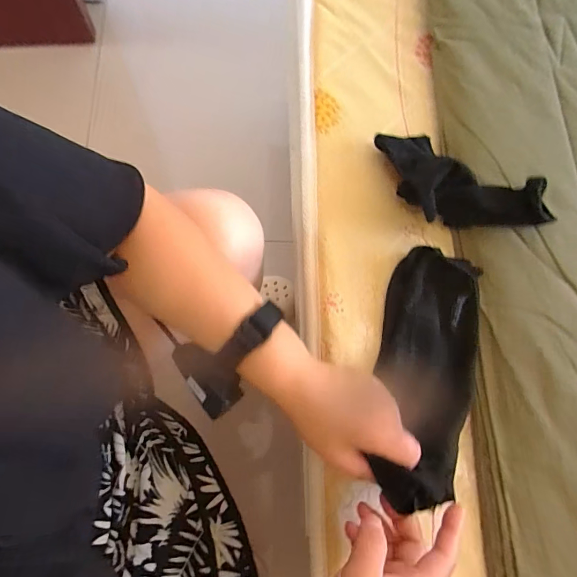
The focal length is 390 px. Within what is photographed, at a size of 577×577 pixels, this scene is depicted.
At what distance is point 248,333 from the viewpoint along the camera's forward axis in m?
0.33

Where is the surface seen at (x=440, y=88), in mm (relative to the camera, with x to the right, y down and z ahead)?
(199, -261, 514)

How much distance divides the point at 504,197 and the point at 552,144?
12.8 cm

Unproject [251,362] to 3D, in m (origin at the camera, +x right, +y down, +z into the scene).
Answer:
(-0.031, 0.062, 0.329)

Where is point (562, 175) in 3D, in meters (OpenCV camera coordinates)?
(0.327, -0.135, 0.470)

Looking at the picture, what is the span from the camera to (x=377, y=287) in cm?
43.6

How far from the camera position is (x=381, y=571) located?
0.29 m

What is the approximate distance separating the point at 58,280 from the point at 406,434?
296mm

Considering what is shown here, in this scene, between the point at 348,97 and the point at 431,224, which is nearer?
the point at 431,224

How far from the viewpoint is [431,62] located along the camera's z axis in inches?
20.94

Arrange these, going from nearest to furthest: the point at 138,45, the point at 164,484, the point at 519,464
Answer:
the point at 519,464
the point at 164,484
the point at 138,45

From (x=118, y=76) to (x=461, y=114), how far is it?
3.241 ft

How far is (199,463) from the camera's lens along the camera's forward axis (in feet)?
1.59

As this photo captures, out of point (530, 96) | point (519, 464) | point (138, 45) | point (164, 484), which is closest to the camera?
point (519, 464)

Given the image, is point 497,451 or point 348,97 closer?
point 497,451

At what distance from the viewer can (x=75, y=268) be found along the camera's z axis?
28.3cm

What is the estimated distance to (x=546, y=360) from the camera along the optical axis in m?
0.41

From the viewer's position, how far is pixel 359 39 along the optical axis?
54.7cm

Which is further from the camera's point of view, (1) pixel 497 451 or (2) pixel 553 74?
(2) pixel 553 74

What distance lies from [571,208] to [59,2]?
111.8 cm

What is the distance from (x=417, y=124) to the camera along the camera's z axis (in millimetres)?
501

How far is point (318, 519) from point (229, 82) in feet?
3.80

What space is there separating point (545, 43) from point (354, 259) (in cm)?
41.4
